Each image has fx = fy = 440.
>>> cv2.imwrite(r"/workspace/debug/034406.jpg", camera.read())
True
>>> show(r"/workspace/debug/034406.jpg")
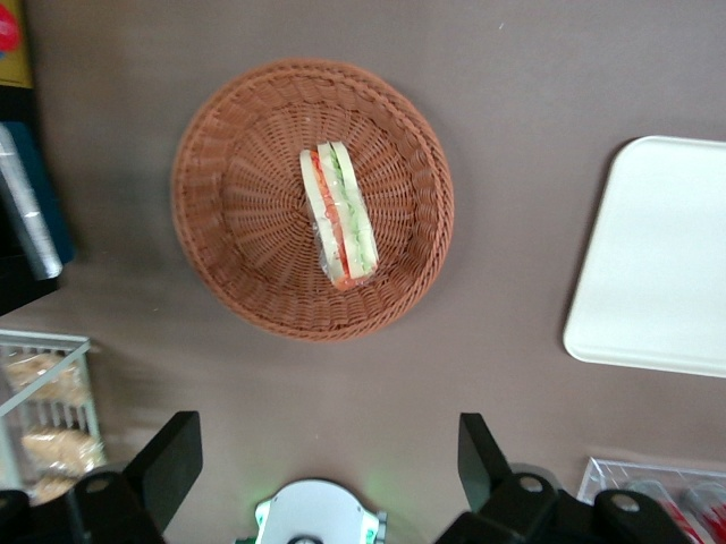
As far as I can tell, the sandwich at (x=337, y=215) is 0.408m from the camera.
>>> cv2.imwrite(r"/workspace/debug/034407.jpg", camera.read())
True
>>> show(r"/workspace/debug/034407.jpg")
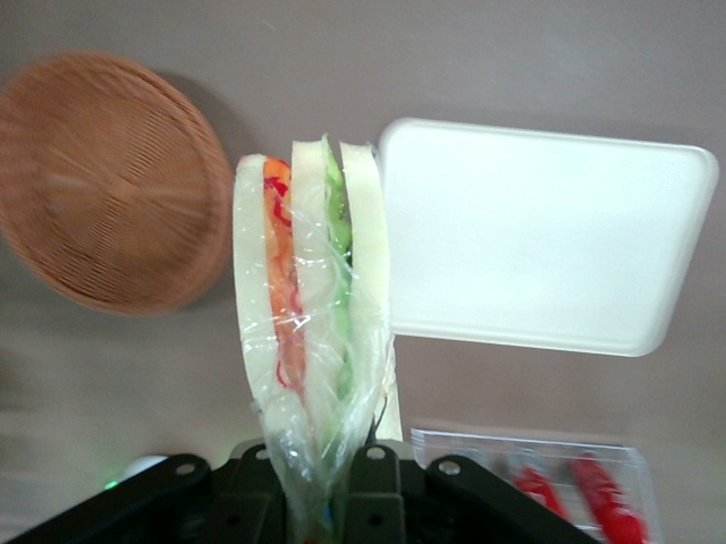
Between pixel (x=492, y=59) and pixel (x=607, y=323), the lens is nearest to pixel (x=492, y=59).
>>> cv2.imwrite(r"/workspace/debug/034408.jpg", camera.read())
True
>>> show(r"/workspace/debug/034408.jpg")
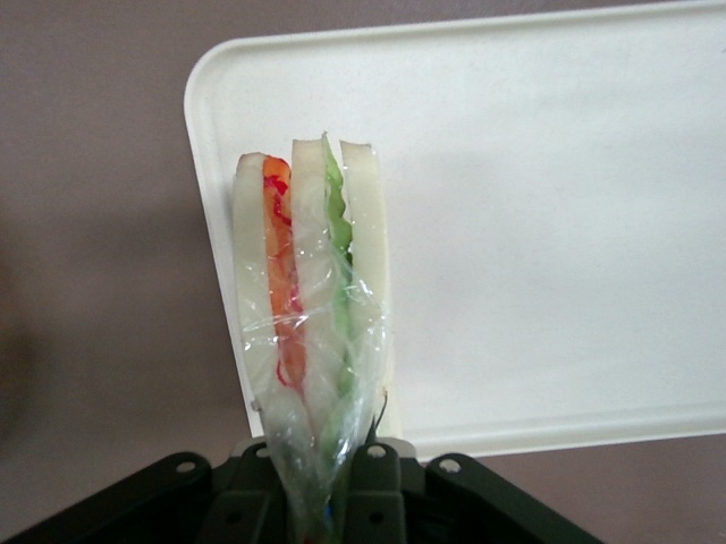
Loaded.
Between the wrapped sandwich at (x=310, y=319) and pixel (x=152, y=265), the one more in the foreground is the wrapped sandwich at (x=310, y=319).
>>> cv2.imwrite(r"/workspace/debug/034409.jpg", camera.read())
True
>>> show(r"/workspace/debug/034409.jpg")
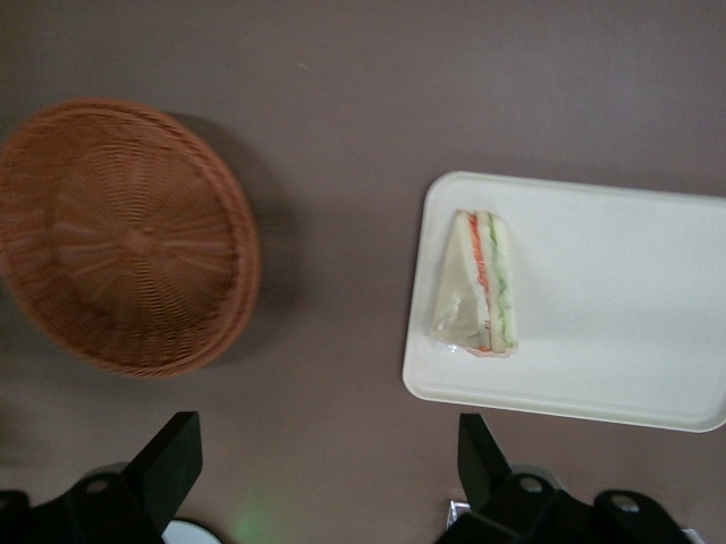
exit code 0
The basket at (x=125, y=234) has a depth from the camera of 0.485m.
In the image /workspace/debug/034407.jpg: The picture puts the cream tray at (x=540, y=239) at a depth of 0.535m.
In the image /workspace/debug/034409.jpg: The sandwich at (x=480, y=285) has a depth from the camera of 0.461m.
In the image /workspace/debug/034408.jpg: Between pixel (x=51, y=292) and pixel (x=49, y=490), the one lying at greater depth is pixel (x=49, y=490).
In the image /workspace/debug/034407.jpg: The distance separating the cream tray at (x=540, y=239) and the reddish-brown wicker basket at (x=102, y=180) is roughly 0.538m.
